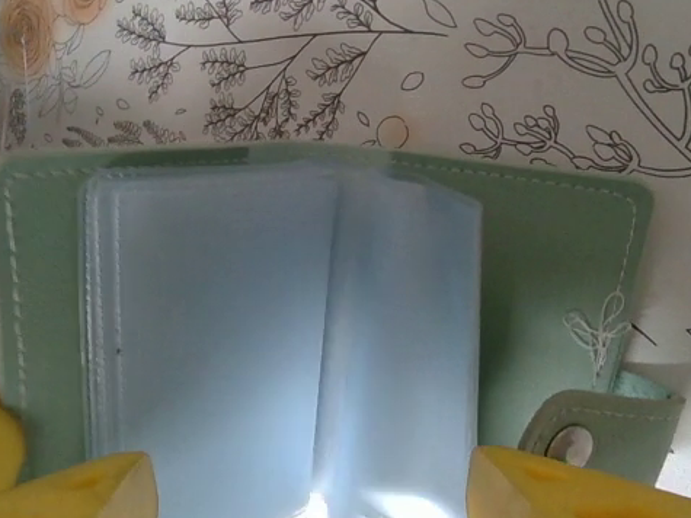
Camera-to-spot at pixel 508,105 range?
0.135 m.
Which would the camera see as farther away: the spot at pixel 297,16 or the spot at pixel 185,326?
The spot at pixel 297,16.
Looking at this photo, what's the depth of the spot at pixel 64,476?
0.078 m.
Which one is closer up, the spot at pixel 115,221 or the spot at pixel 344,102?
The spot at pixel 115,221.
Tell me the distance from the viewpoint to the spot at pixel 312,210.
0.121 m.
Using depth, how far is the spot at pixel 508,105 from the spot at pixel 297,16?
0.066 m.
